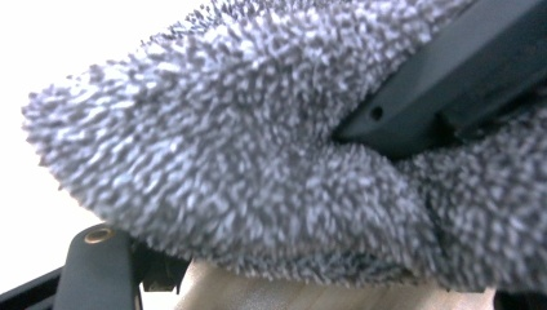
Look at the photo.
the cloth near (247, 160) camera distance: 4.6 cm
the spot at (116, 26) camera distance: 16.1 cm
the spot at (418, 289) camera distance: 8.8 cm
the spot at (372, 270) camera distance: 6.0 cm
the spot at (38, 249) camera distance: 9.2 cm
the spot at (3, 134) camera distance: 12.3 cm
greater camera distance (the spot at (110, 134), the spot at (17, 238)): the spot at (17, 238)
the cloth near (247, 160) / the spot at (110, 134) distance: 2.1 cm
